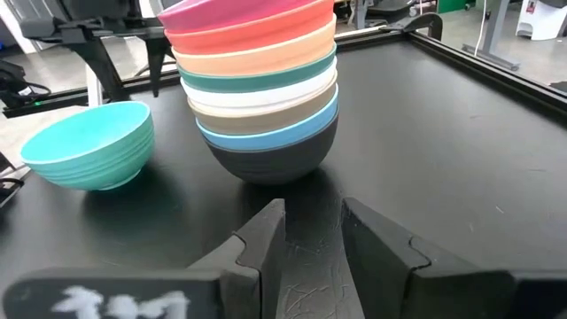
In this photo, does the point at (302, 275) lie less than 0.5 metres from the point the shot was taken from? True or false?
true

Please tell me the depth of the point at (493, 128) as seen from the camera. I need it in m. Answer in a sentence.
The distance between the lens and the point at (493, 128) is 0.366 metres.

Guess how far the point at (534, 69) is from the lens. I need it in m. Answer in a sentence.
The point at (534, 69) appears at a camera distance of 2.489 metres.

How far is the point at (489, 105) from me, looking through this camera, in m? Tell me briefly.
The depth at the point at (489, 105) is 0.409 metres.

